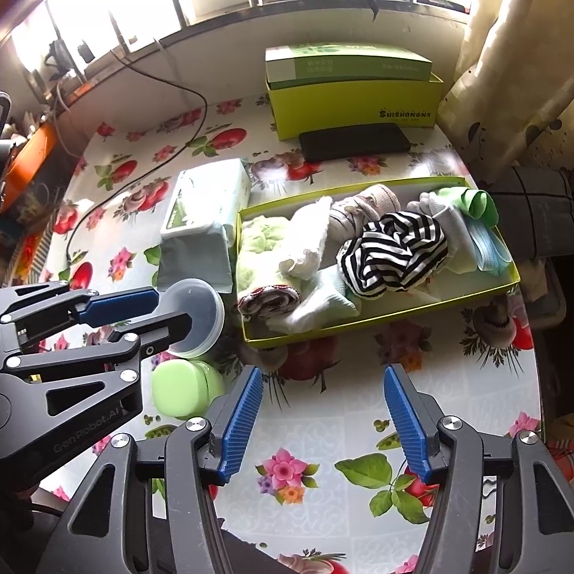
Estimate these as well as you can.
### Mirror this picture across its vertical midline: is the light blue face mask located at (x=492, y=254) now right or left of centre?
left

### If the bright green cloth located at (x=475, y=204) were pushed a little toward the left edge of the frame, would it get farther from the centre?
no

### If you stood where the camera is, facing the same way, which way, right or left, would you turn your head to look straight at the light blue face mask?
right

